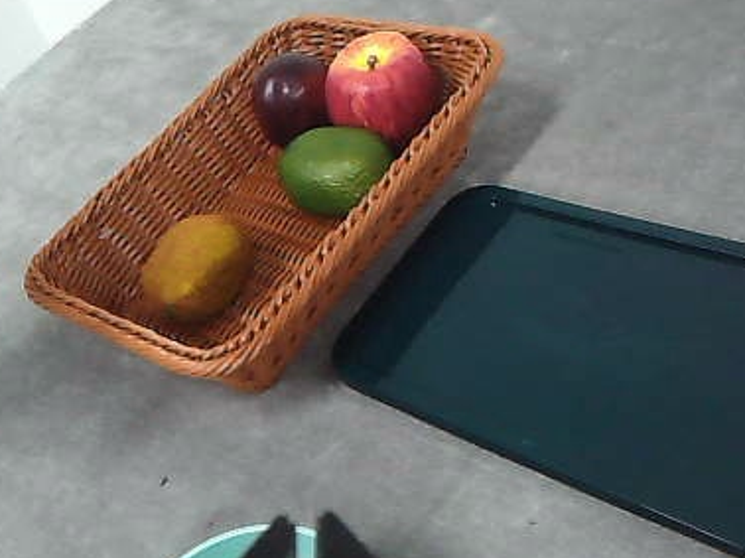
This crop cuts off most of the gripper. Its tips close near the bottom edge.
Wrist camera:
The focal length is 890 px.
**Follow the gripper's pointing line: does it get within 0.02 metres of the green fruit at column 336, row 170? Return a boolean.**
false

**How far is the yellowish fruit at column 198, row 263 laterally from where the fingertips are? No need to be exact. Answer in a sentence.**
Lining my fingers up with the yellowish fruit at column 198, row 263 takes a sideways move of 0.06 metres to the left.

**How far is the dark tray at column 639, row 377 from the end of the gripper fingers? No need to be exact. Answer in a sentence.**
From the fingertips, the distance to the dark tray at column 639, row 377 comes to 0.35 metres.

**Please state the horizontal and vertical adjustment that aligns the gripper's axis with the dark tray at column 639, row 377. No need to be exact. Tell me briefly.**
You'd move 0.16 metres to the right and 0.10 metres down.

